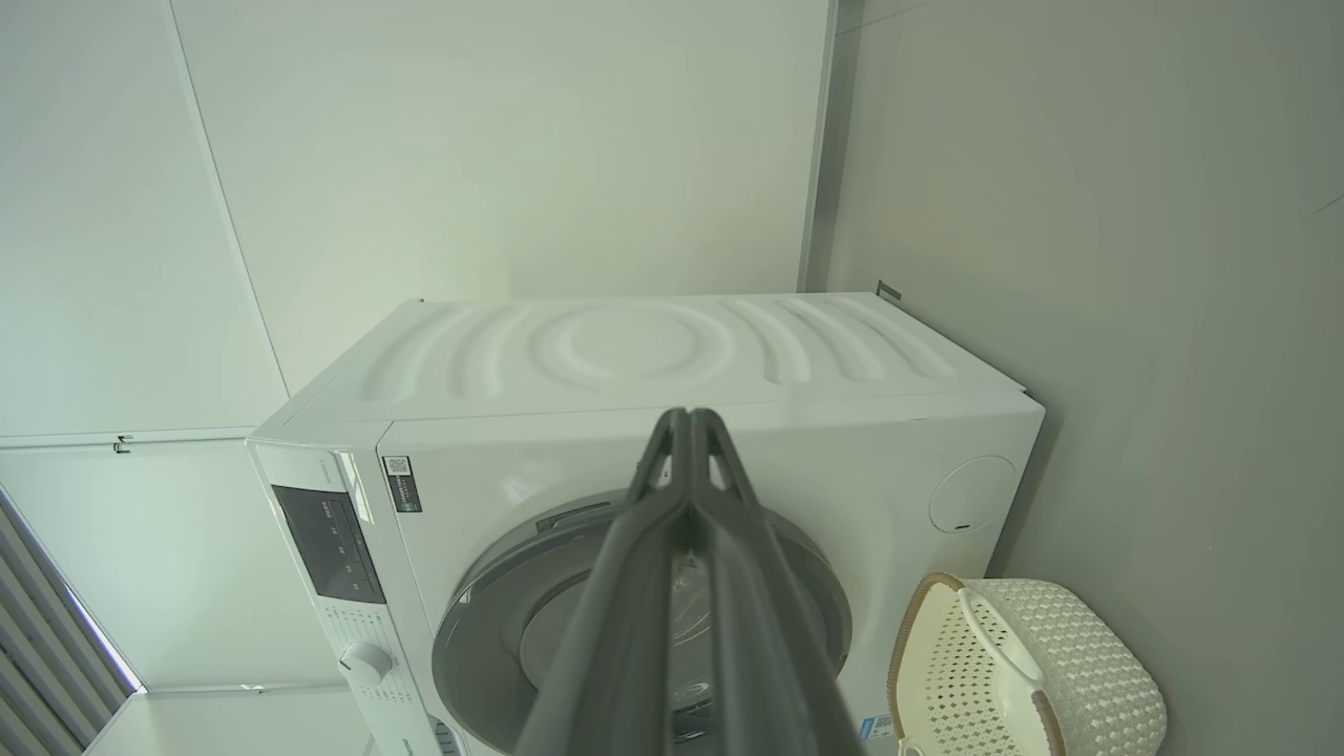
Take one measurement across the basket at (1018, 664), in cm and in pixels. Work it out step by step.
Real size ~ 26.0 cm
Opposite edges: (891, 664), (1139, 664)
Size in the image = 1139 - 891 = 248 px
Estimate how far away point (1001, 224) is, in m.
0.605
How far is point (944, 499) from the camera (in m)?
0.581
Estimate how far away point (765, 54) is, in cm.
94.2
